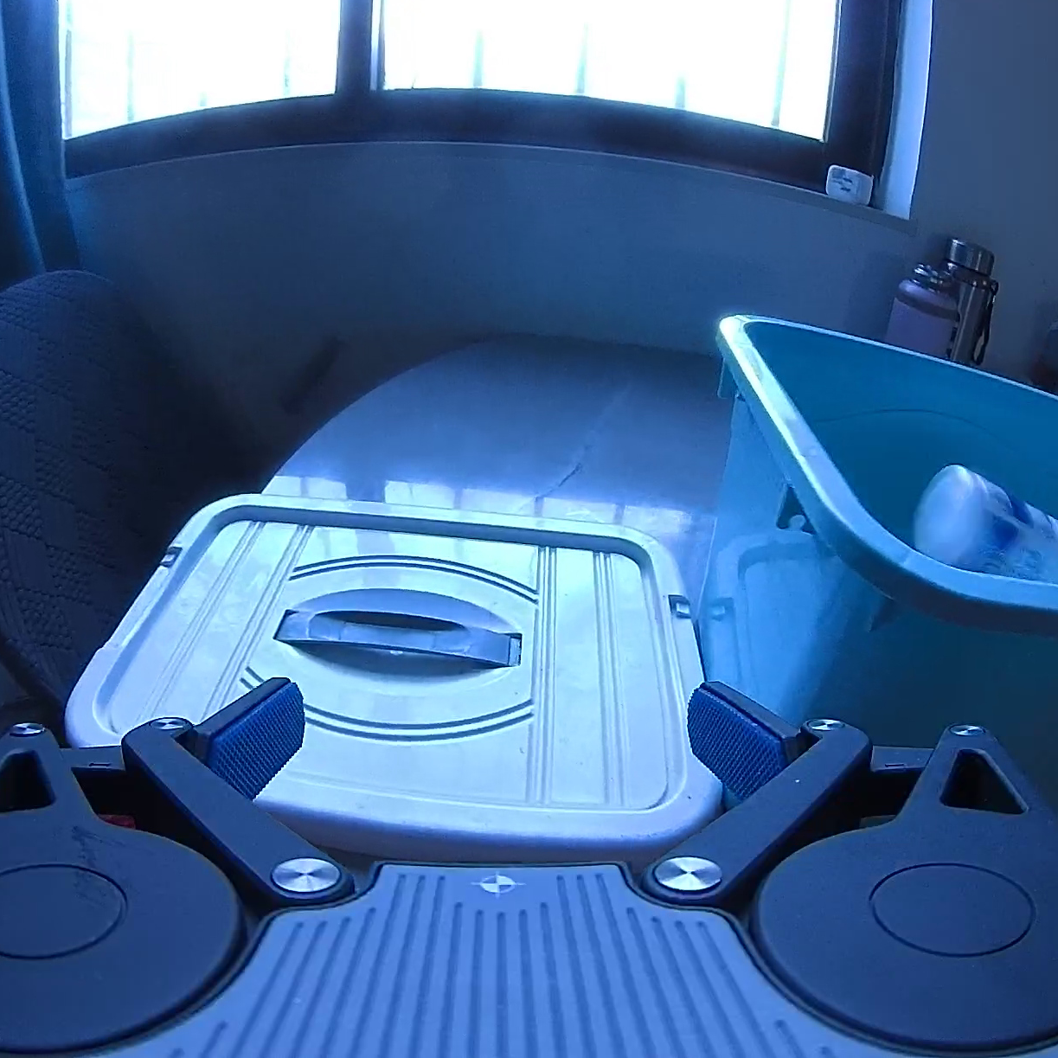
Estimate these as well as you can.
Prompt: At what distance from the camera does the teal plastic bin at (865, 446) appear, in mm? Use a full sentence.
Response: The range from the camera to the teal plastic bin at (865, 446) is 358 millimeters.

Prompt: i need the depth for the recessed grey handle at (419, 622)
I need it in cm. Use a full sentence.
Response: In camera coordinates, the recessed grey handle at (419, 622) has a depth of 34.7 centimeters.

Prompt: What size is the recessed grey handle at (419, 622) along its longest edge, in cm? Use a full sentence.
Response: Tip to tip, the recessed grey handle at (419, 622) measures about 13.1 centimeters.

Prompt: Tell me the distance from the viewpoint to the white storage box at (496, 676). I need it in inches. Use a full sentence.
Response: From the viewpoint of this photo, the white storage box at (496, 676) is 12.5 inches away.

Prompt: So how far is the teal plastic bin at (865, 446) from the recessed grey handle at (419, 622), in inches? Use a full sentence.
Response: The vector from the teal plastic bin at (865, 446) to the recessed grey handle at (419, 622) has a length of 11.5 inches.

